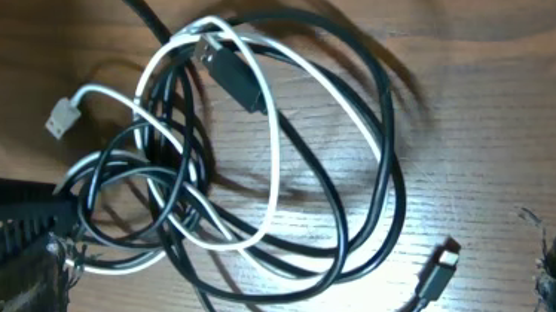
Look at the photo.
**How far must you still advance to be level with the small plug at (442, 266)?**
I'd say 4.1 inches.

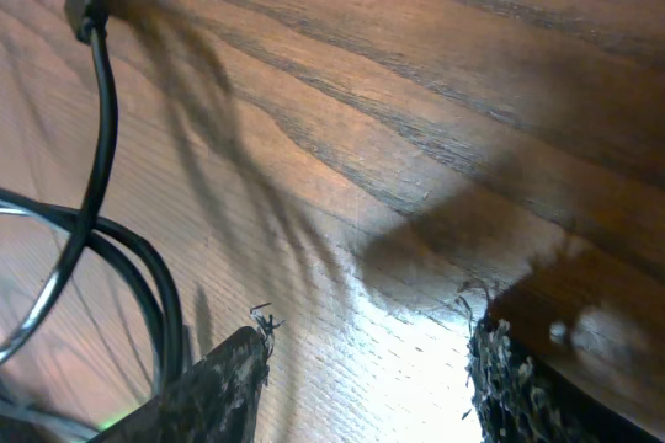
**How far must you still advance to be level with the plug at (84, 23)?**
I'd say 4.2 inches.

